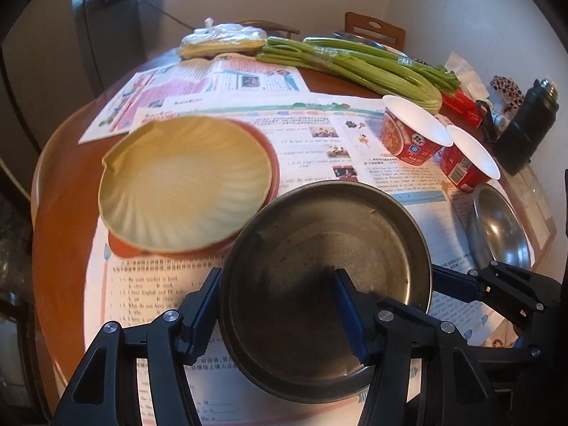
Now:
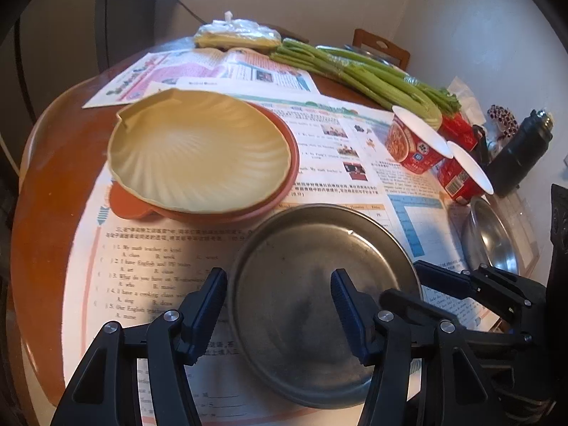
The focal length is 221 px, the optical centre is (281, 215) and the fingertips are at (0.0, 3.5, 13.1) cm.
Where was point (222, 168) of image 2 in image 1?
[206, 196]
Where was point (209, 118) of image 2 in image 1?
[191, 144]
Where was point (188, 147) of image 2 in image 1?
[174, 179]
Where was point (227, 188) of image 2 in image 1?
[212, 217]
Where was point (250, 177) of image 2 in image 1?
[233, 202]
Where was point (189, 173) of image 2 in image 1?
[176, 208]
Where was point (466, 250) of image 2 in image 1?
[472, 244]
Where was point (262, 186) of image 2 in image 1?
[244, 211]
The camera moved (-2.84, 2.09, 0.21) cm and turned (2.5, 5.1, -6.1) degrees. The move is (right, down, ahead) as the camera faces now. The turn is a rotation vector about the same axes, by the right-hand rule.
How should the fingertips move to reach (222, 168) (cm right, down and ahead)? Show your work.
Same point in image 1: (206, 196)
Lens distortion: small
With the camera's turn undone = (206, 196) rotated by (-2.5, -5.1, 6.1) degrees = (186, 196)
Shift in x = 186 − 222 = -36 px
Pixels from centre = 186 − 281 = -95 px
Depth = (focal length × move right − pixels from centre × move ahead) / shift = (221 × (-2.84) − (-95) × 0.21) / (-36) = (-627.64 − (-19.95)) / (-36) = -607.69 / (-36) = 16.9 cm
Right of the camera ≈ -4.7 cm
Down from the camera ≈ -3.8 cm
From the fingertips = (right, down, depth) − fingertips = (-4.7, -3.8, 16.9) − (0.0, 3.5, 13.1) = (-4.7, -7.3, 3.8) cm
If I closed now, would that point be between the fingertips? no
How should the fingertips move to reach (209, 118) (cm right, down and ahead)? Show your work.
Same point in image 1: (191, 144)
Lens distortion: noticeable, but triangulation still works here
With the camera's turn undone = (191, 144) rotated by (-2.5, -5.1, 6.1) degrees = (177, 142)
Shift in x = 177 − 209 = -32 px
Pixels from centre = 177 − 281 = -104 px
Depth = (focal length × move right − pixels from centre × move ahead) / shift = (221 × (-2.84) − (-104) × 0.21) / (-32) = (-627.64 − (-21.84)) / (-32) = -605.8 / (-32) = 18.9 cm
Right of the camera ≈ -6.9 cm
Down from the camera ≈ -9.3 cm
From the fingertips = (right, down, depth) − fingertips = (-6.9, -9.3, 18.9) − (0.0, 3.5, 13.1) = (-6.9, -12.8, 5.8) cm
If I closed now, would that point be between the fingertips? no
